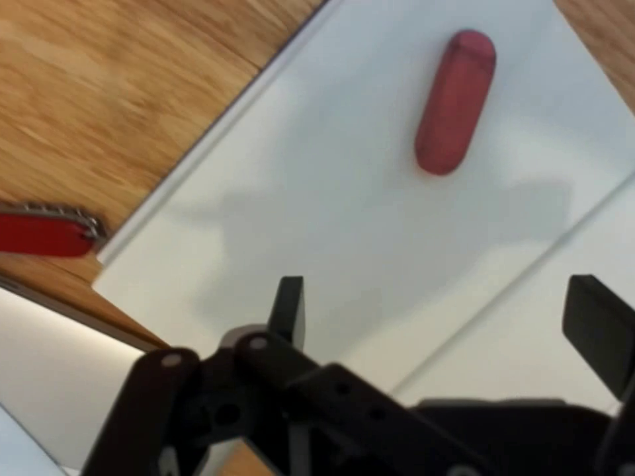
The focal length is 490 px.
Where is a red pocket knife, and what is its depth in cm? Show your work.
Location: (2, 229)
Edge pixels: (8, 252), (13, 203)
Size in the image = √((13 − 8)² + (252 − 203)²) = 49 px
Physical size ≈ 2.4 cm
Distance from the camera = focal length × physical size ÷ size in the image = 490 × 2.4 ÷ 49 = 24.0 cm
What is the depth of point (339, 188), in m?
0.232
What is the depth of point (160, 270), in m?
0.246
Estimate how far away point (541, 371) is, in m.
0.260
